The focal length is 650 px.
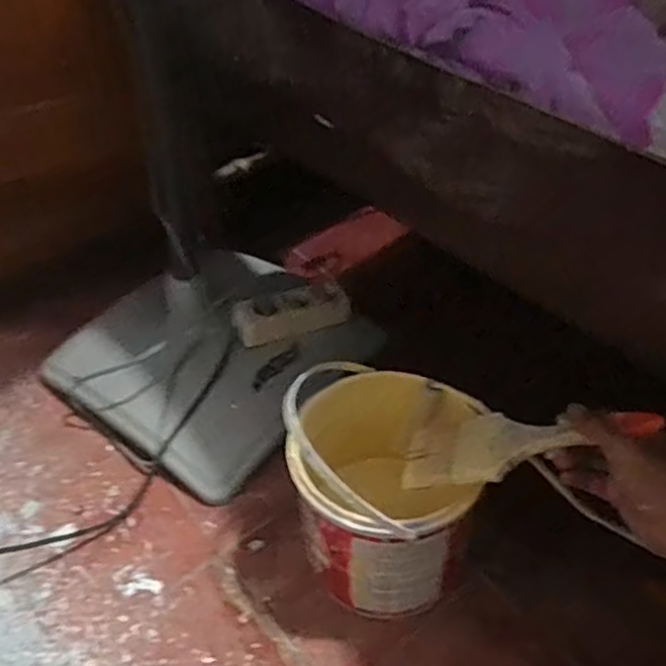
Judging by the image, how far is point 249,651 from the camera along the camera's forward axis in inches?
25.42

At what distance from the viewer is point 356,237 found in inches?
42.58

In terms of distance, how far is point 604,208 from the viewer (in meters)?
0.46

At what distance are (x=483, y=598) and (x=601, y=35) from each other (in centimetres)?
55.1

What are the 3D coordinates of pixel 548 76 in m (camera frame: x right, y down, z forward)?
(0.132, -0.157, 0.400)

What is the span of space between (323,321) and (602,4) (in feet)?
1.83

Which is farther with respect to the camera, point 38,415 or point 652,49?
point 38,415

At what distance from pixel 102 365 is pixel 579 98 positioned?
2.243 ft

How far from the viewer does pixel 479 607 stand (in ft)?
2.23

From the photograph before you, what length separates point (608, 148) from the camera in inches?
17.38

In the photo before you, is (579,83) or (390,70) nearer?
(579,83)

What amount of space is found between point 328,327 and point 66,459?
36.3cm

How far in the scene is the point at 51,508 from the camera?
0.76 m

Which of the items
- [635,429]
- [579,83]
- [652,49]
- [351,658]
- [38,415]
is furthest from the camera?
[38,415]

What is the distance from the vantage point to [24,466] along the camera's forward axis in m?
0.80

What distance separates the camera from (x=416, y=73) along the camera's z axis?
1.767 ft

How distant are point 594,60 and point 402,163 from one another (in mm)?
215

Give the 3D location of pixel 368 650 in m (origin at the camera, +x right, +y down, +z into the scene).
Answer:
(0.035, 0.315, 0.648)

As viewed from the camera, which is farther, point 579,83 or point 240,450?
point 240,450

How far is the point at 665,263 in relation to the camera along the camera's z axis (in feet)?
1.44

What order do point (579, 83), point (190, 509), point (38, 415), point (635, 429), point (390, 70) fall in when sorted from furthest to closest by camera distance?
point (38, 415)
point (190, 509)
point (390, 70)
point (635, 429)
point (579, 83)

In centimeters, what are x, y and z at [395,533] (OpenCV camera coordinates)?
(5.1, 16.5, 53.8)

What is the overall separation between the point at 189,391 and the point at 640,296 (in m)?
0.54
